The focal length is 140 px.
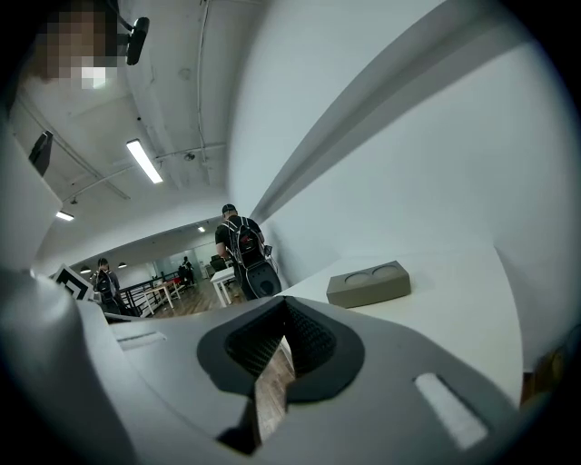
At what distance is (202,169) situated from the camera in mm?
2922

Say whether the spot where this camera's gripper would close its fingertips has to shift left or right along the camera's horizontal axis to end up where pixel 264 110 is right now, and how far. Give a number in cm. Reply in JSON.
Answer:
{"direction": "left", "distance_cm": 18.1}

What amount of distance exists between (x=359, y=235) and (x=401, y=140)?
52.1 centimetres

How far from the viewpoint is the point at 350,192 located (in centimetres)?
71.2

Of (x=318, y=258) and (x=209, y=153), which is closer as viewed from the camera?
(x=318, y=258)

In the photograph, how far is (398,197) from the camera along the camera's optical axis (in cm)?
49.5

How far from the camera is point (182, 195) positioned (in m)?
3.264

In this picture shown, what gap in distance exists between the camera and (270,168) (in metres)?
1.073

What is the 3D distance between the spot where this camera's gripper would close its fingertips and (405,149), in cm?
68.0

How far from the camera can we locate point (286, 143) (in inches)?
31.62

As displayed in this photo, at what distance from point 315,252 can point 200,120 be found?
8.243 ft

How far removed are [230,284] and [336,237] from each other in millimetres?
4303

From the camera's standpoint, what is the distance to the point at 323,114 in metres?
0.510

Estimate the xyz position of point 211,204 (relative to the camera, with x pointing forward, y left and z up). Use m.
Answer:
(3.674, 2.198, 0.698)

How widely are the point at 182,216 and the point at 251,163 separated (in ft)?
10.242

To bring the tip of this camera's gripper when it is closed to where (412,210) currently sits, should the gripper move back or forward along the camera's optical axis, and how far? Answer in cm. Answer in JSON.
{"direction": "forward", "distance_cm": 34.9}

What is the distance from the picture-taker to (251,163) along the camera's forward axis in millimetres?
1416

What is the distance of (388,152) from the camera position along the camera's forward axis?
468 mm

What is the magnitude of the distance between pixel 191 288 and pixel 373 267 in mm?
6429

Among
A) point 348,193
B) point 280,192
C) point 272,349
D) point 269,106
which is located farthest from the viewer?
point 280,192

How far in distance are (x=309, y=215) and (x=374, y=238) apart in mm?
552

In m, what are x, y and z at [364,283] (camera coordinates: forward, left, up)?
(0.371, -0.236, -0.169)

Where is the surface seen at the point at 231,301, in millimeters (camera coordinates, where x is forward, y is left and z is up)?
(2837, 1288, -1702)

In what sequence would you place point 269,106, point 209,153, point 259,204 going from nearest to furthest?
point 269,106 < point 259,204 < point 209,153

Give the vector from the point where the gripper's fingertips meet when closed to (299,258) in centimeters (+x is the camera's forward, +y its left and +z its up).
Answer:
(133.0, -13.1, -26.3)

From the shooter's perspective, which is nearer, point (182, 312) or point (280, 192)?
point (280, 192)

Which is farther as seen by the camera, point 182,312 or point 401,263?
point 182,312
